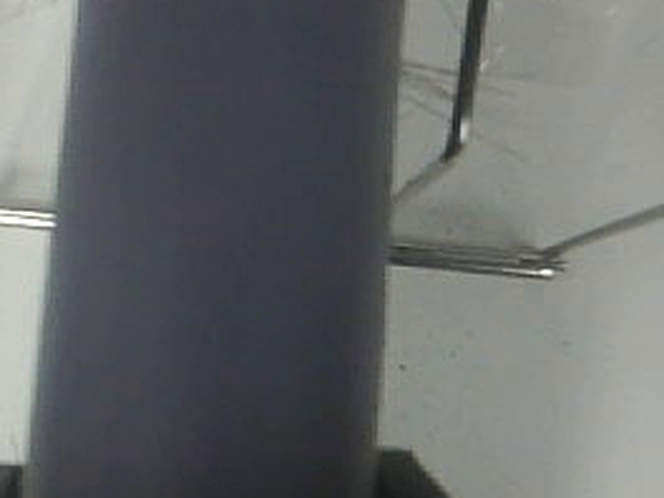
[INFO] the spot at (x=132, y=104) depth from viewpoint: 3.9 inches
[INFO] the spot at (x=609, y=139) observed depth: 10.1 inches
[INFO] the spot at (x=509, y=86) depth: 10.1 inches
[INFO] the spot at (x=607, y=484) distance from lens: 10.2 inches
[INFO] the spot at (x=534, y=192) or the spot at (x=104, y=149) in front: the spot at (x=104, y=149)
